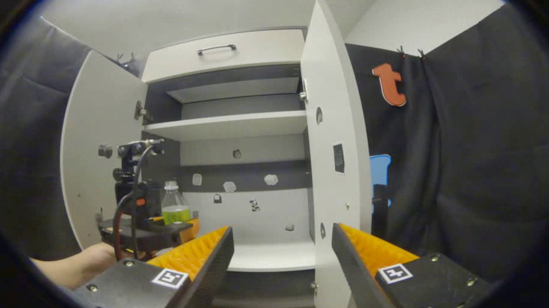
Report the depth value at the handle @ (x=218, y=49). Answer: 18.5 in.
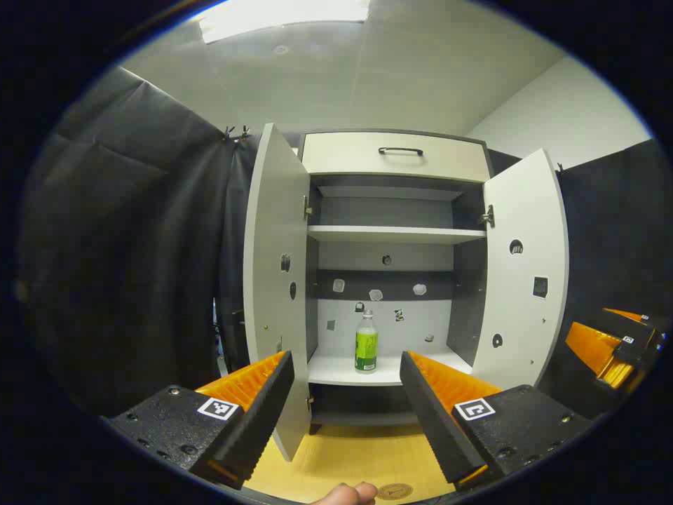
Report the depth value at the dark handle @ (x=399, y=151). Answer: 19.7 in.
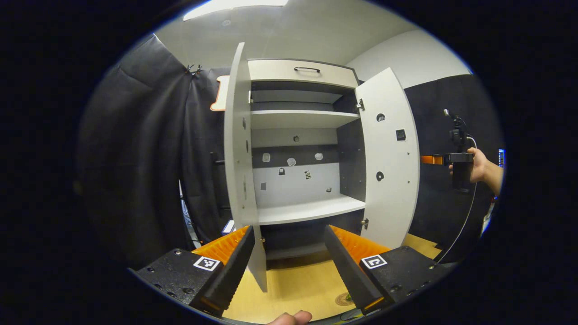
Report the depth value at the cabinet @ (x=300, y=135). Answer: 30.3 in.
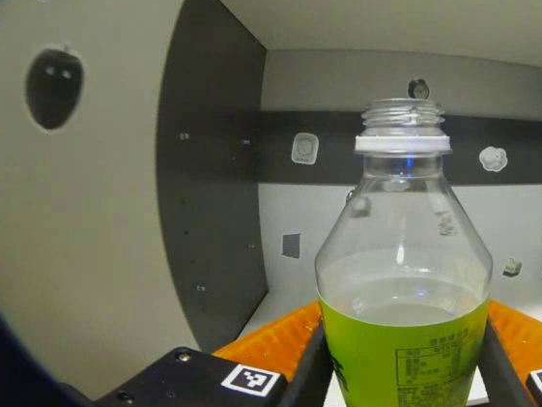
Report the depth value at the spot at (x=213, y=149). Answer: 12.6 in.
